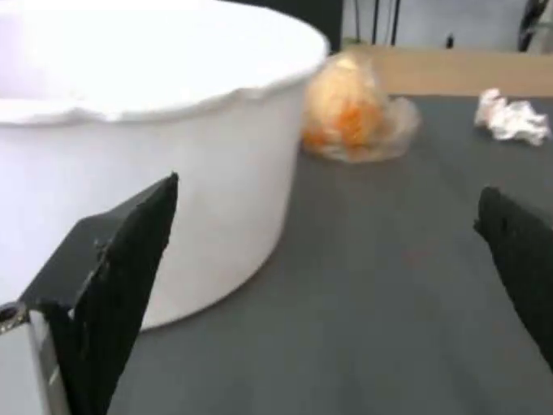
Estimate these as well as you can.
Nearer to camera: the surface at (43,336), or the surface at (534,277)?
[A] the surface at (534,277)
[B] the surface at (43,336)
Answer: B
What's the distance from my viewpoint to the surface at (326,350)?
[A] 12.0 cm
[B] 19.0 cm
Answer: B
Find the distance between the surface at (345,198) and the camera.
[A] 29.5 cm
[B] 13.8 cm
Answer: A
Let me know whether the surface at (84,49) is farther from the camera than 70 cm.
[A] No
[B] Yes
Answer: A
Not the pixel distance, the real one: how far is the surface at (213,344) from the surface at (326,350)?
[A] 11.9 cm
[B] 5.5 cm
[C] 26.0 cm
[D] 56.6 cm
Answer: B
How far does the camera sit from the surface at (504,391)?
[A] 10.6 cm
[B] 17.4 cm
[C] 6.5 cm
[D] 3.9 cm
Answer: B
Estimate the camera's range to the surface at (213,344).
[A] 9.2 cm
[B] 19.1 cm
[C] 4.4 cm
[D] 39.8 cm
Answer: B
